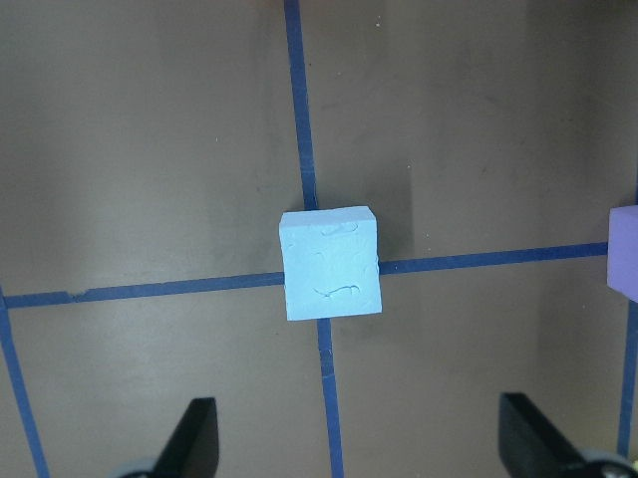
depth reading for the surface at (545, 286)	35 cm
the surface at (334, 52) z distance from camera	31 cm
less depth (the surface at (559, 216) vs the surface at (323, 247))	the surface at (323, 247)
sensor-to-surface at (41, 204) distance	33 cm
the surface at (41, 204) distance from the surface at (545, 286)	38 cm
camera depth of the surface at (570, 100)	32 cm
